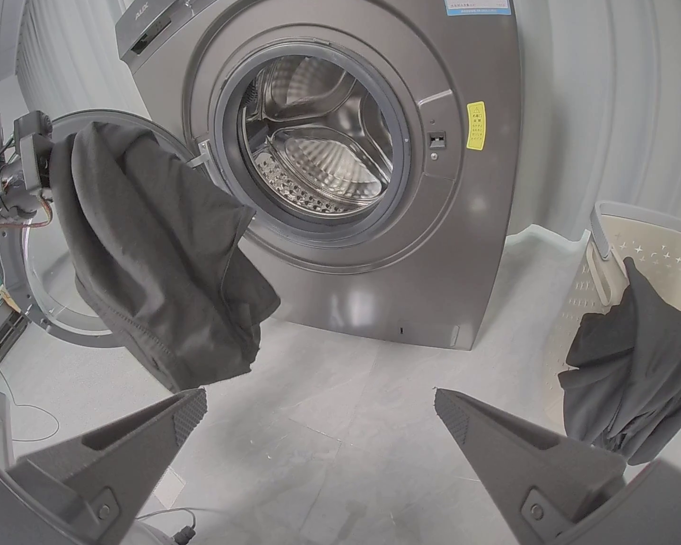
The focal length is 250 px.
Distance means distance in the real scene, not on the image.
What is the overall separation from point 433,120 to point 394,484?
0.58m

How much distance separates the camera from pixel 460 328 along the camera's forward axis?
0.48 m

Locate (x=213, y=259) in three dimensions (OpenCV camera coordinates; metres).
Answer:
(-0.128, -0.013, 0.229)

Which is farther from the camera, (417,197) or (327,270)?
(327,270)

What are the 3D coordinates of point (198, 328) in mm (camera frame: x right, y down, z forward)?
(-131, 53, 204)

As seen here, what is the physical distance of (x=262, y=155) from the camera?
0.62 metres

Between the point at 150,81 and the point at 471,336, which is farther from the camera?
the point at 471,336

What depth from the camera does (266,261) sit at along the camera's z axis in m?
0.53

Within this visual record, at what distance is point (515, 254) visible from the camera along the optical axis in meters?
0.73

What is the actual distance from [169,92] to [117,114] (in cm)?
9.9

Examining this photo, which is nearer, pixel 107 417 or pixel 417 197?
pixel 417 197

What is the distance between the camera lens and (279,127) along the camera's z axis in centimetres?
60.5

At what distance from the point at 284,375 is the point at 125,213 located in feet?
1.77

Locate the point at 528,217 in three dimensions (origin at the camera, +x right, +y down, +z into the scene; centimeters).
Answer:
(66.1, -18.7, 74.2)

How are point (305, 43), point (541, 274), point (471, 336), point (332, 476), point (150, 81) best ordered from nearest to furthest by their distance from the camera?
point (305, 43) → point (150, 81) → point (332, 476) → point (471, 336) → point (541, 274)

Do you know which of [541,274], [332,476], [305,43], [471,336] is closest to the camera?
[305,43]

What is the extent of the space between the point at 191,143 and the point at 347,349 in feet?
1.91

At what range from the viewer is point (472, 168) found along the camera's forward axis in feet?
0.89

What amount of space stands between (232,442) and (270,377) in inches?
7.33

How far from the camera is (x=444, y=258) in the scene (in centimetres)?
37.9

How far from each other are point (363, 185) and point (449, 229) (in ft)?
1.20

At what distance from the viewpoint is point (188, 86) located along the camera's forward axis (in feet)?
0.96

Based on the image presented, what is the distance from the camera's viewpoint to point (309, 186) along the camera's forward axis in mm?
656
